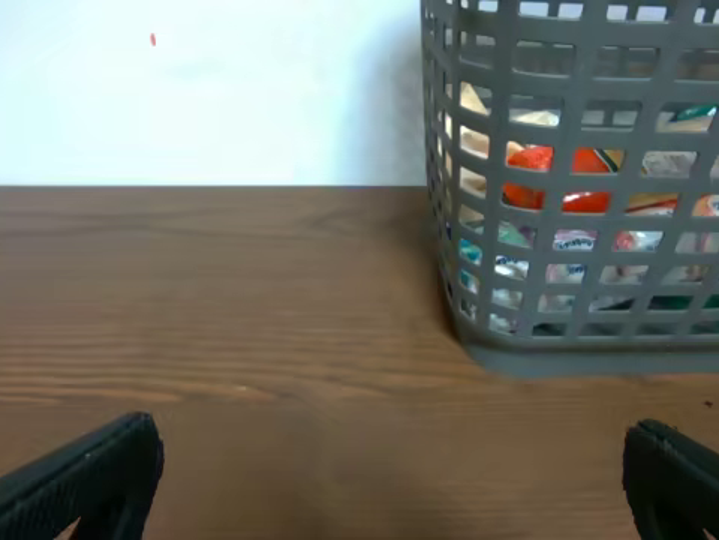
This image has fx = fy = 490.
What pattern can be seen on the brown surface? It has a wood grain pattern of streaks running mostly from side to side.
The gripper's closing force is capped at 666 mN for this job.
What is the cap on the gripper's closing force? 666 mN
the depth at the spot at pixel (418, 72)? In inches, please. The spot at pixel (418, 72) sits about 22 in away.
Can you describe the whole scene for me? A grey plastic basket stands on a brown wooden surface, with a mix of colourful items, some in wrappers, visible through its holes. Behind it is a plain white wall with a small red mark. The dark tips of a gripper show at the two lower corners.
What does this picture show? It shows a grey basket of assorted items on a wooden surface against a white wall, seen from between a gripper's dark fingers.
